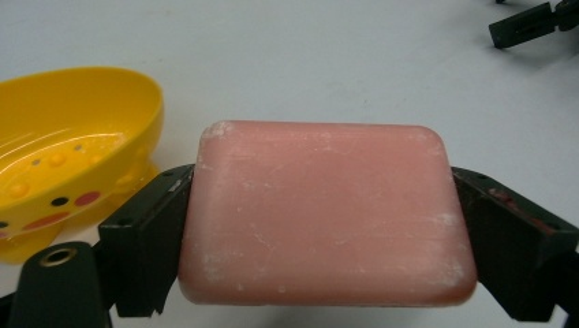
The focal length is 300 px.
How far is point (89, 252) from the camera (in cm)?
6.0
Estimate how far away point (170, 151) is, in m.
0.191
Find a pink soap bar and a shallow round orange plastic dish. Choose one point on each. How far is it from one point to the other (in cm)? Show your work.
Pink soap bar: at (324, 226), depth ≈ 7.4 cm
Shallow round orange plastic dish: at (81, 114), depth ≈ 16.1 cm
Offset in the image plane ≈ 13.0 cm
Depth offset = 16.1 − 7.4 = 8.7 cm
Distance = √(offset in the image plane² + depth offset²) = √(13.0² + 8.7²) = 15.6 cm
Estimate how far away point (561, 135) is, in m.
0.205
